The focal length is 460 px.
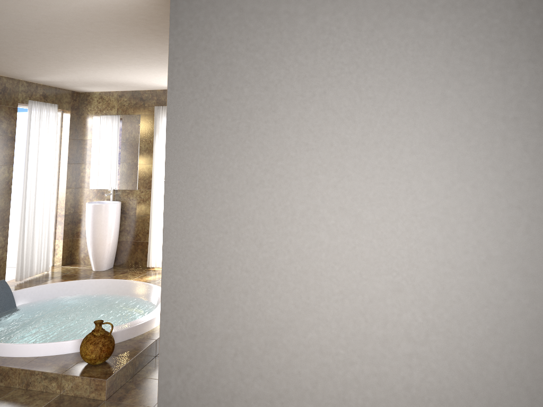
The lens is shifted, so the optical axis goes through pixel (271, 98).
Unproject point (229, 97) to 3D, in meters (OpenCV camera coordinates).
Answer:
(-0.21, 0.00, 2.32)

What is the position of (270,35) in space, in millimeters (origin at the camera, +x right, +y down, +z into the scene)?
(-7, -317, 2308)

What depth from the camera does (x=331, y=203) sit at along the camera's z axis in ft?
7.01

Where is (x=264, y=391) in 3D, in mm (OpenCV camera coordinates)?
(-30, 1350, 2104)

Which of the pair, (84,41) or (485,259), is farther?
(84,41)

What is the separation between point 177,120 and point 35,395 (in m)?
2.19

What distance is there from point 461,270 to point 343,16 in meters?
1.26

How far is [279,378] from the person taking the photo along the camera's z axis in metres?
2.10

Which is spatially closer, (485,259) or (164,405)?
(485,259)

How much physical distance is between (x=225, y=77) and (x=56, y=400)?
2404 mm

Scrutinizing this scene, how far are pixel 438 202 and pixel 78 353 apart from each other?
113 inches

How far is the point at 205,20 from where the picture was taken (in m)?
2.40

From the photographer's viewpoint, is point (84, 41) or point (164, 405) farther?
point (84, 41)

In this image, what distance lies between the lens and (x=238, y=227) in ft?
7.30

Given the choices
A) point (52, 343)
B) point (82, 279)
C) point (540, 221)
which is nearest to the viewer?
point (540, 221)

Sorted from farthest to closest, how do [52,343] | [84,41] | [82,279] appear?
1. [82,279]
2. [84,41]
3. [52,343]

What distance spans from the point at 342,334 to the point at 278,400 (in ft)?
1.41

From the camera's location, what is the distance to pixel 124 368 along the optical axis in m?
3.14

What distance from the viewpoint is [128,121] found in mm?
6688

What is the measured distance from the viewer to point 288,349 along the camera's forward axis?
2101 millimetres

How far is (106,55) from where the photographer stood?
4369 mm

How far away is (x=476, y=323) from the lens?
1.94 meters

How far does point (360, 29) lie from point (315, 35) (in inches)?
8.6
